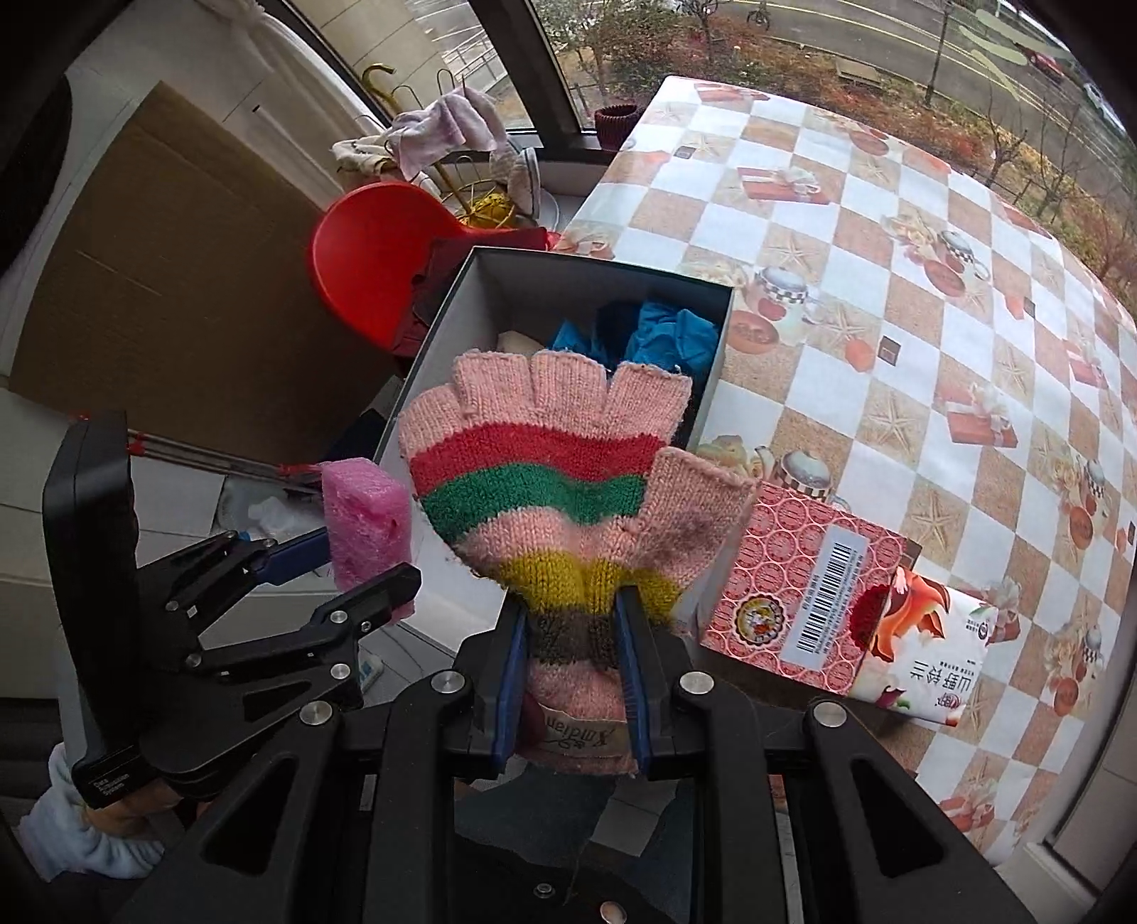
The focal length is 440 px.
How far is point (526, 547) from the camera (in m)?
0.106
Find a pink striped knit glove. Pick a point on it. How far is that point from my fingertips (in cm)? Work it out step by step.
Where the fingertips would meet: pixel (576, 606), depth ≈ 12.9 cm
Pink striped knit glove: pixel (546, 473), depth ≈ 11.7 cm
Forward = object depth − fingertip depth = 11.7 − 12.9 = -1.2 cm
Right of the fingertips ≈ -0.8 cm
Down from the fingertips ≈ -4.0 cm
Distance = √(forward² + right² + down²) = √((-1.2)² + (-0.8)² + (-4.0)²) = 4.3 cm
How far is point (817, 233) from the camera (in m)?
0.332
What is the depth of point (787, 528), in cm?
17.3
